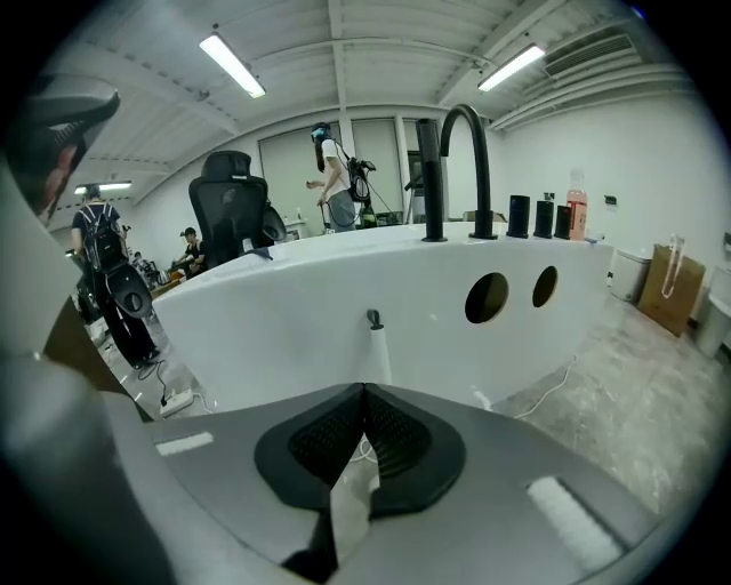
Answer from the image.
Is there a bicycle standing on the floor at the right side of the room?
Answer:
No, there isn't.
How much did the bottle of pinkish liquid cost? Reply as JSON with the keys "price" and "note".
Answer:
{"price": null, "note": "The photo can't show what the bottle cost."}
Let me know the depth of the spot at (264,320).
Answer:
The spot at (264,320) sits about 24.4 cm away.
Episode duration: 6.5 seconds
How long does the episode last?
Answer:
6.5 seconds
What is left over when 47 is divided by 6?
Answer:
The remainder is 5, because 6 times 7 is 42.
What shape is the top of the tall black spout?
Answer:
It curves over in an arch, like an upside-down U.
